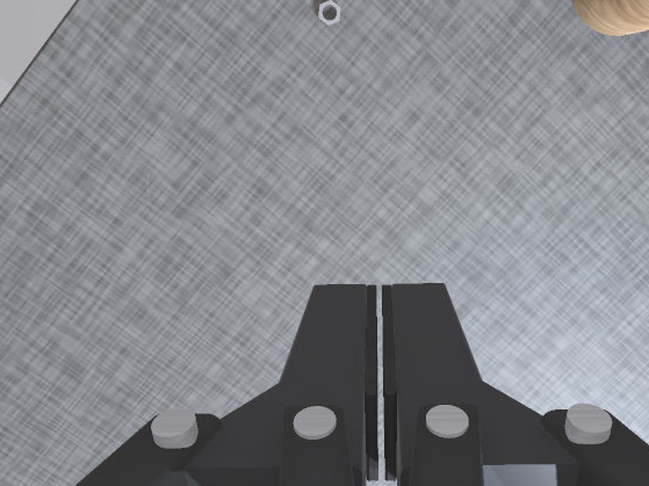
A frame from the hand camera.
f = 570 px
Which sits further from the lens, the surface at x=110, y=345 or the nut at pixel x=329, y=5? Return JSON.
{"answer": "surface at x=110, y=345"}
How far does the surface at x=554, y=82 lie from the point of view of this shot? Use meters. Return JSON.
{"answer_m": 0.270}
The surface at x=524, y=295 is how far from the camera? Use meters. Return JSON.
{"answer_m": 0.296}
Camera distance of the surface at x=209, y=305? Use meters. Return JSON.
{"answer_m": 0.300}
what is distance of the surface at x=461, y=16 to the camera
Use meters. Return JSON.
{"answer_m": 0.264}
